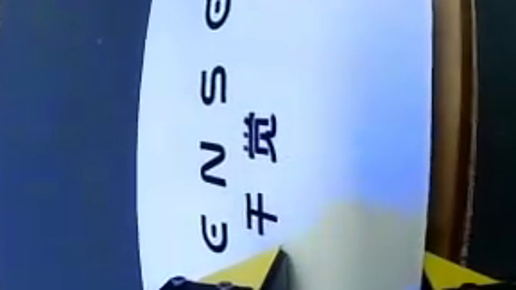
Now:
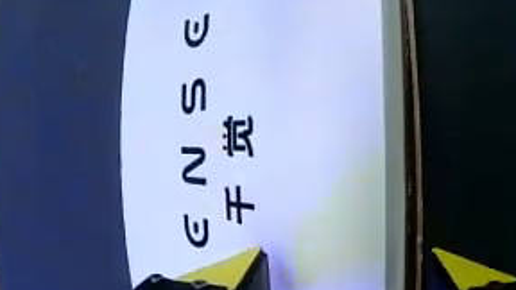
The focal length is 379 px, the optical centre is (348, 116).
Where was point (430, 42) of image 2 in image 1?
[488, 45]
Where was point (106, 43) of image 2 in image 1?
[127, 20]
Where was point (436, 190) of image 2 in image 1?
[483, 201]
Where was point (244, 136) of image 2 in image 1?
moved
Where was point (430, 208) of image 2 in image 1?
[476, 219]
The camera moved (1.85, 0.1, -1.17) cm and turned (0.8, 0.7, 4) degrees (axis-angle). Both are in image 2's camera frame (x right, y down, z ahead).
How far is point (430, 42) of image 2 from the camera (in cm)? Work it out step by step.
Match in image 1: (488, 45)
Lens distortion: too large to triangulate
Depth by eye ≈ 16.3 cm
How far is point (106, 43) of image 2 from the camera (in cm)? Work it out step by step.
Match in image 1: (127, 20)
Lens distortion: too large to triangulate
Depth by eye ≈ 22.7 cm
